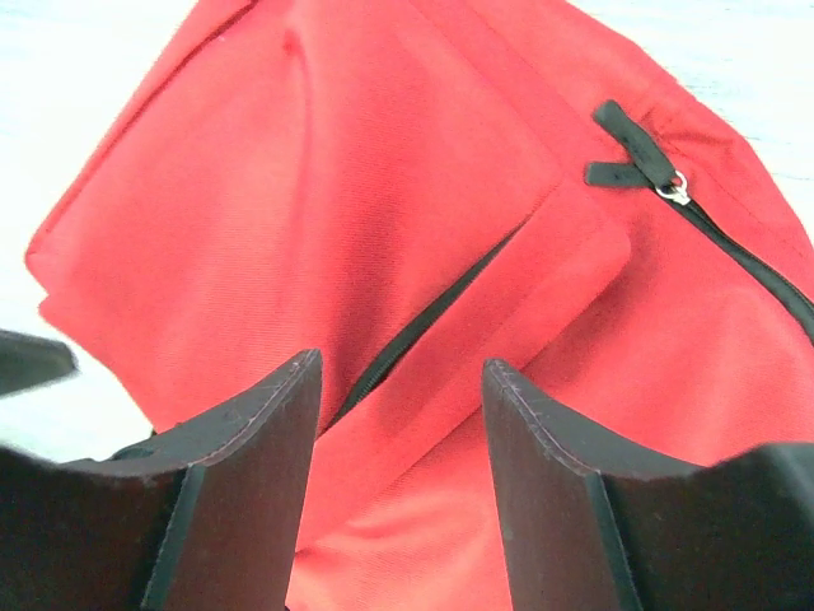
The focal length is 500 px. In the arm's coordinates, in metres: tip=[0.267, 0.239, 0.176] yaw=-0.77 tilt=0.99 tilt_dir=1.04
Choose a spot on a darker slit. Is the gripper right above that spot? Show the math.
Darker slit: pixel (427, 325)
Going straight down, the gripper lands at: (453, 359)
Error right in the image ~ -0.010 m
Error up in the image ~ 0.015 m
Image right, in the arm's axes = (cos(yaw), sin(yaw)) = (cos(-0.77), sin(-0.77)) = (0.718, -0.696)
Image up, in the arm's axes = (-sin(yaw), cos(yaw)) = (0.696, 0.718)
Move = error right * image right + error up * image up = -0.010 * (0.718, -0.696) + 0.015 * (0.696, 0.718) = (0.003, 0.018) m
New position = tip + move = (0.267, 0.239) + (0.003, 0.018) = (0.270, 0.257) m
Distance to move = sqrt(0.003**2 + 0.018**2) = 0.018 m
Lined up (within 0.02 m)? 0.018 < 0.02, so yes
